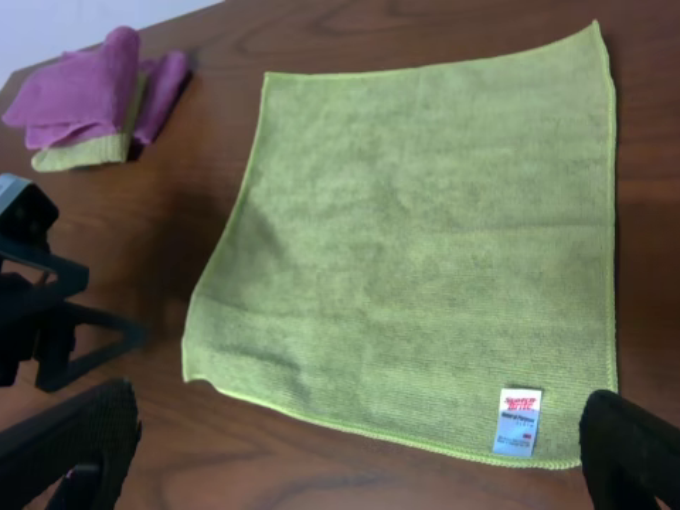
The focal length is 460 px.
Relative to the camera, the spot at (155, 319) sits at a depth of 419 mm.
The spot at (493, 281) appears at a camera distance of 286 mm.
The z-distance from the camera to the spot at (257, 473) is 310 mm.
The range from the camera to the spot at (631, 414) is 77 mm.
From the lens, the spot at (123, 279) is about 463 mm away.
From the viewpoint of this photo, the spot at (604, 384) is 234 mm away.
